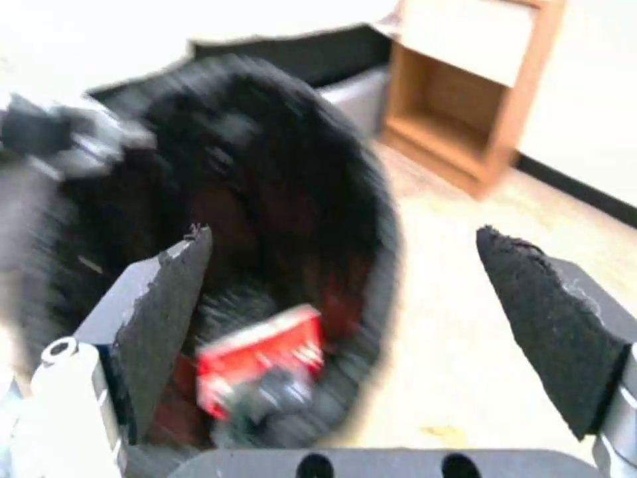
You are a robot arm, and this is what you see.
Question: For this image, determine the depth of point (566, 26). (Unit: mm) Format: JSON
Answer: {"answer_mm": 1014}

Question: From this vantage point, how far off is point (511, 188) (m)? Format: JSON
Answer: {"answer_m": 1.108}

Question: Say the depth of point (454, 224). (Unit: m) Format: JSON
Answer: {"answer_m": 0.934}

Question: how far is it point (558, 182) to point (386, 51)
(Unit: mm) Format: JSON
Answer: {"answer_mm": 705}

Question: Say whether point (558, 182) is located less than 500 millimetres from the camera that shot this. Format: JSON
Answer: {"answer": false}

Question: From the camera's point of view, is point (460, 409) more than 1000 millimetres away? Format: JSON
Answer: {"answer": false}

